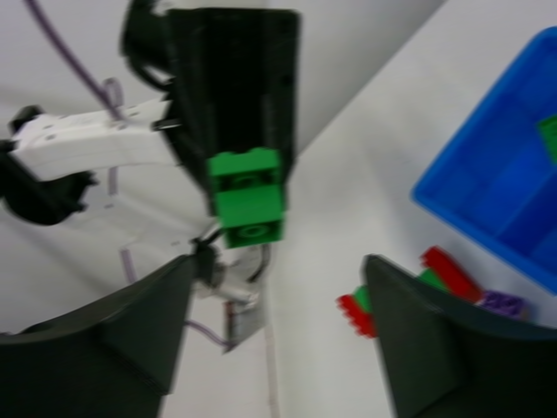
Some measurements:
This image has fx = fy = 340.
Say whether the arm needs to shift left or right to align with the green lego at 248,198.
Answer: Left.
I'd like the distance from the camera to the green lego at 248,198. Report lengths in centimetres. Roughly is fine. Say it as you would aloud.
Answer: Seventeen centimetres.
